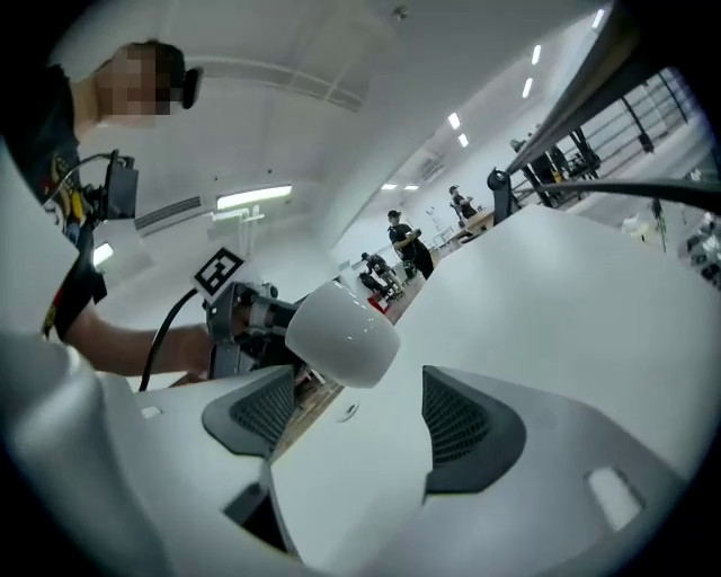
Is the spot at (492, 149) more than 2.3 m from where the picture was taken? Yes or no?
Yes
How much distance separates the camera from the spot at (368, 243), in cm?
Around 535.4 cm.
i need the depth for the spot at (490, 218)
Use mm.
The depth is 1435 mm.
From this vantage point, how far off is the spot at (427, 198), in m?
Around 5.623 m.
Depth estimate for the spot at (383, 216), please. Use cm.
Roughly 626.6 cm from the viewpoint.
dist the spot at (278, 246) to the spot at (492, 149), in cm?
~745.8 cm
